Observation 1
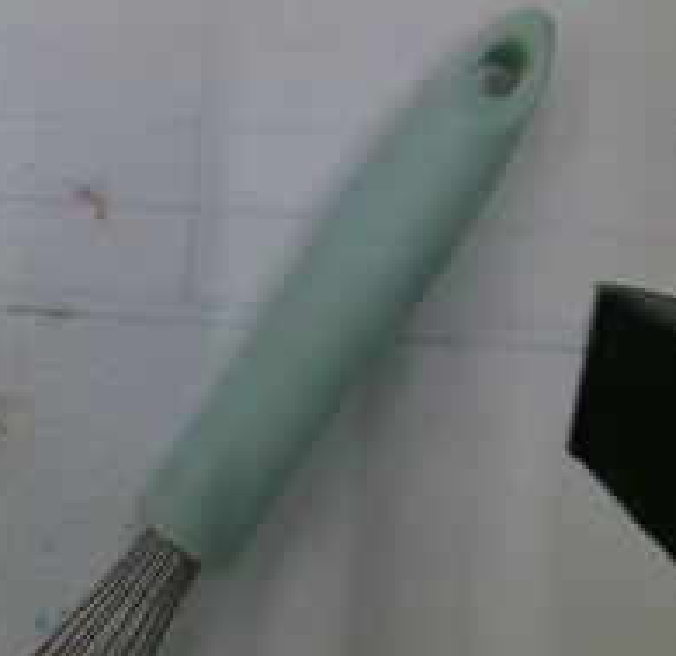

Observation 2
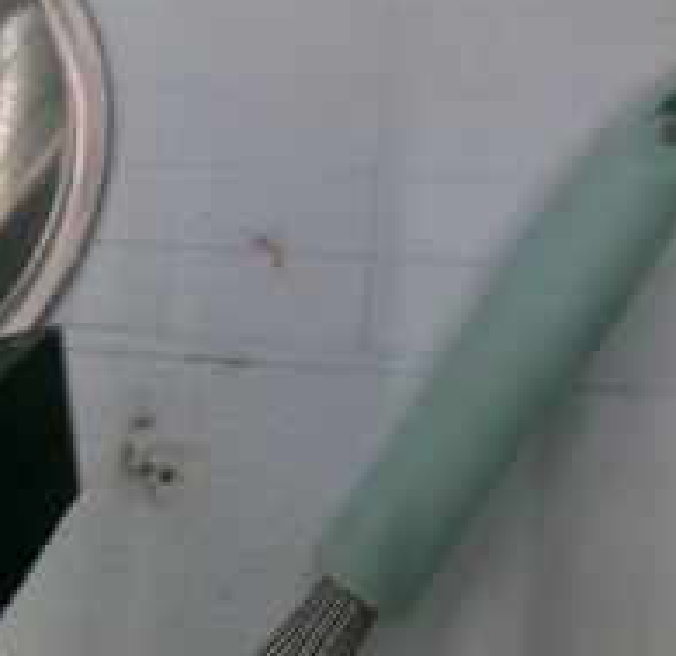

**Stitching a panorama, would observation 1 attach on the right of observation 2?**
Yes.

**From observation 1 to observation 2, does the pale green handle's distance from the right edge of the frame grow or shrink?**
Shrink.

